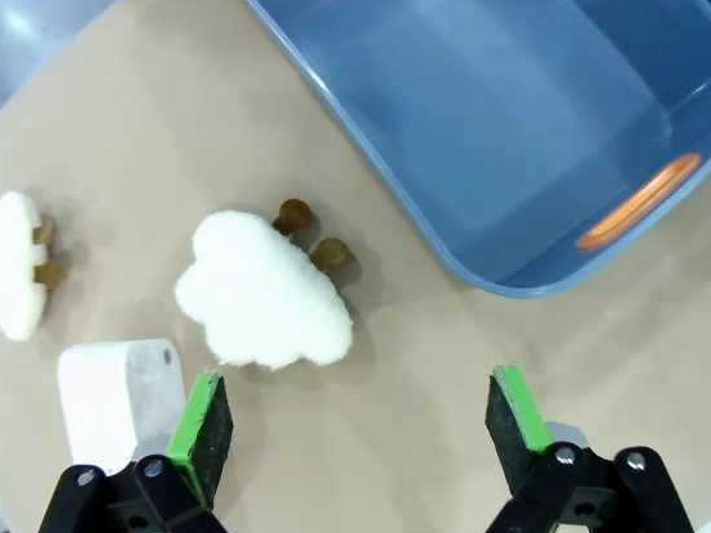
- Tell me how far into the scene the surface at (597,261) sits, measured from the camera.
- 15.9 centimetres.
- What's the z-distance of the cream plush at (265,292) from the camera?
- 23.1 centimetres.
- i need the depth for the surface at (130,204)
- 28.7 centimetres.
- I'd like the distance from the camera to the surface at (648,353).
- 24.6 centimetres.
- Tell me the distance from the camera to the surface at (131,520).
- 9.0 centimetres.
